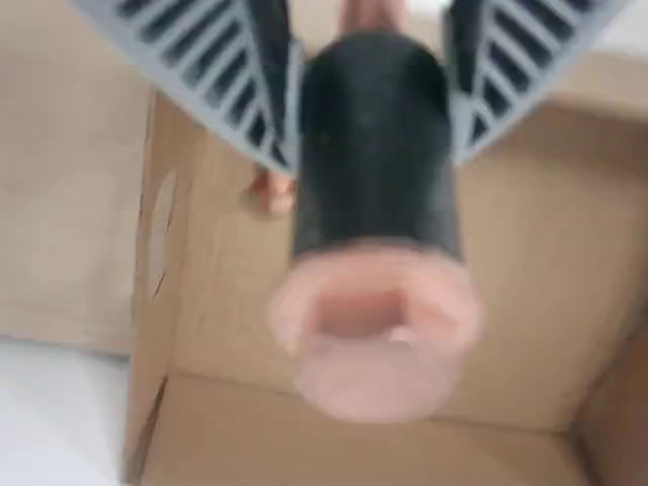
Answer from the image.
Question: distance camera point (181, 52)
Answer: 9.2 cm.

